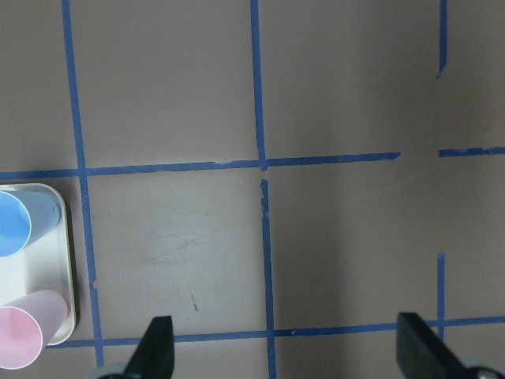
1. I want to know how far the IKEA cup at [28, 213] is from the camera.
Options: 0.201 meters | 0.406 meters
0.406 meters
2. Which way is the IKEA cup at [28, 213], left or right of the gripper jaws?
Options: left | right
left
3. I'd like to know the vertical offset, gripper frame, from my fingers' line to the IKEA cup at [28, 213].
0.006 meters up
